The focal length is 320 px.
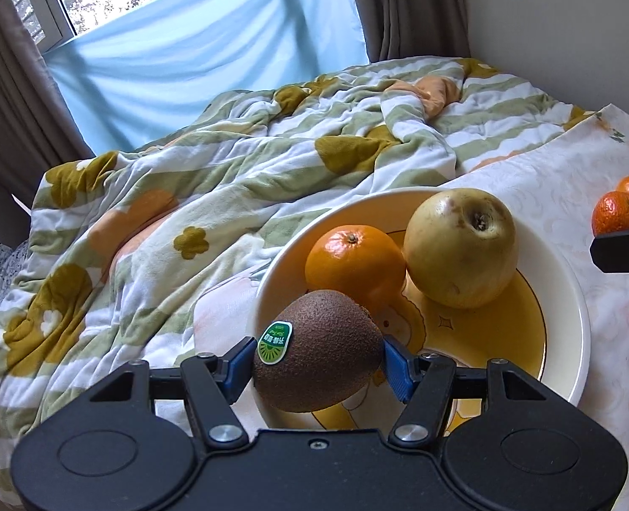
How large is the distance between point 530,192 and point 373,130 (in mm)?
515

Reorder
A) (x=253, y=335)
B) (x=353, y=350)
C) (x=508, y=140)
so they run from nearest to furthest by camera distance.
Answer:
(x=353, y=350)
(x=253, y=335)
(x=508, y=140)

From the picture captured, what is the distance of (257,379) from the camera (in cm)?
12.0

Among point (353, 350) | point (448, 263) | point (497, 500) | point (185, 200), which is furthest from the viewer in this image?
point (185, 200)

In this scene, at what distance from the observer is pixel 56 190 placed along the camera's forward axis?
655 mm

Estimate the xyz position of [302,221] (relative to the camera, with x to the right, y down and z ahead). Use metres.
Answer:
(-0.022, -0.060, 0.547)

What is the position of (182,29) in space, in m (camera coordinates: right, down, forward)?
(-0.522, -0.904, 0.927)

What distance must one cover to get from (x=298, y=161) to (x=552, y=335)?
1.757 ft

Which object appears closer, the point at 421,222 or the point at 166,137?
the point at 421,222

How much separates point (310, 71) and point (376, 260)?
1339 mm

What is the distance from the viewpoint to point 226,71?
1.112m

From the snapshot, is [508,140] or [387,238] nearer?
[387,238]

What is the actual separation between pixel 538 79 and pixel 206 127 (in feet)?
3.746

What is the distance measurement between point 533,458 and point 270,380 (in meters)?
0.098

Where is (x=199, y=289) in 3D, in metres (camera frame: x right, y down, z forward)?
(-0.198, 0.057, 0.512)

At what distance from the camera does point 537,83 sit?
0.797 m

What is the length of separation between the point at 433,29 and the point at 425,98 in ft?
2.340

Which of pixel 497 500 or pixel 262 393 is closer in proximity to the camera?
pixel 497 500

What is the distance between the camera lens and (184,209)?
0.579 metres

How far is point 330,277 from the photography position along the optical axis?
167 millimetres

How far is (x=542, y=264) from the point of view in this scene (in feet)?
0.517

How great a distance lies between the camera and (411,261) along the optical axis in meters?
0.167

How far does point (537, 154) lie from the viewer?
0.884 feet
